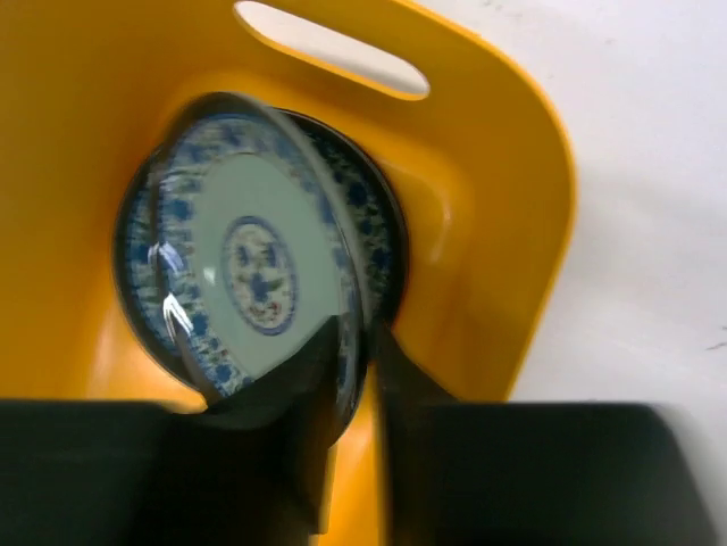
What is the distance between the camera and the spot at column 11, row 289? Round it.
approx. 19 cm

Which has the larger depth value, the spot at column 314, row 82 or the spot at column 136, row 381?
the spot at column 136, row 381

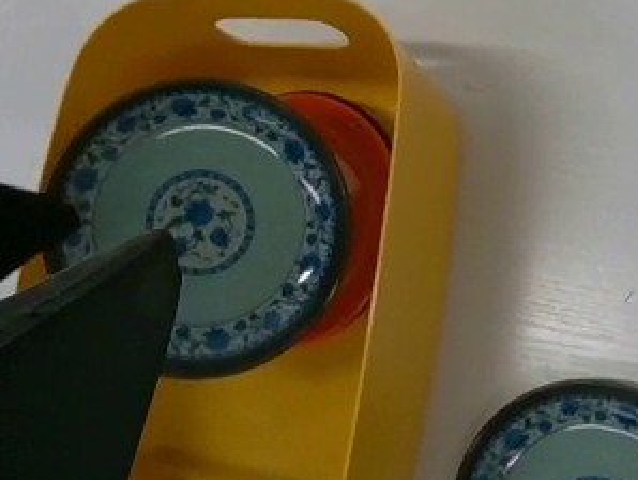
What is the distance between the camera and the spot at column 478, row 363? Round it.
approx. 46 cm

